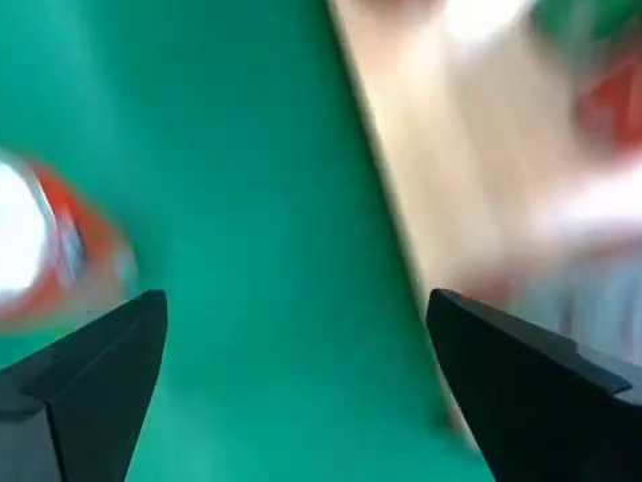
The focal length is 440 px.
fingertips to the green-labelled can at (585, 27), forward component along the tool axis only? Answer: approximately 17.9 cm
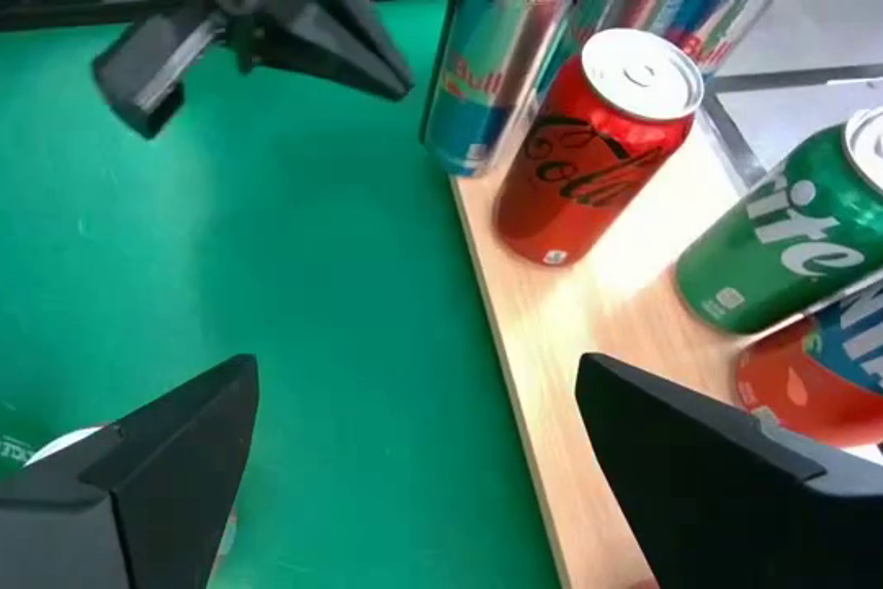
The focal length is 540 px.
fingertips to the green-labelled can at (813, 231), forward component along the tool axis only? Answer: approximately 14.0 cm
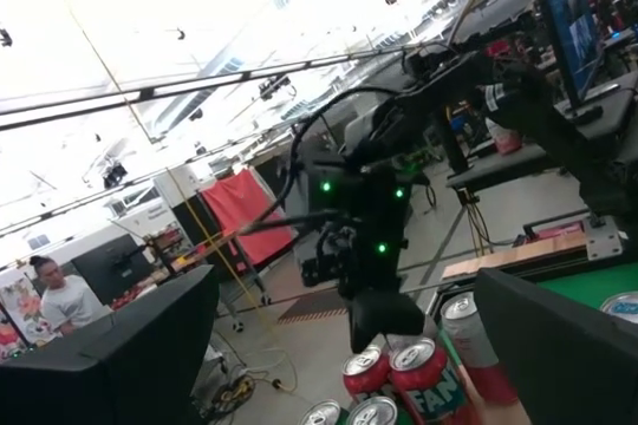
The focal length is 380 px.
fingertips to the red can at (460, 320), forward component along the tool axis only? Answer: approximately 27.3 cm
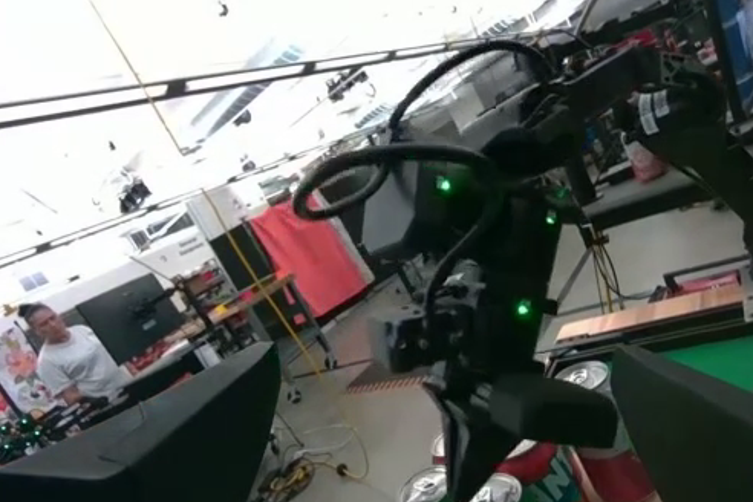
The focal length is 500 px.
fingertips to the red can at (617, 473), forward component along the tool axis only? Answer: approximately 25.8 cm
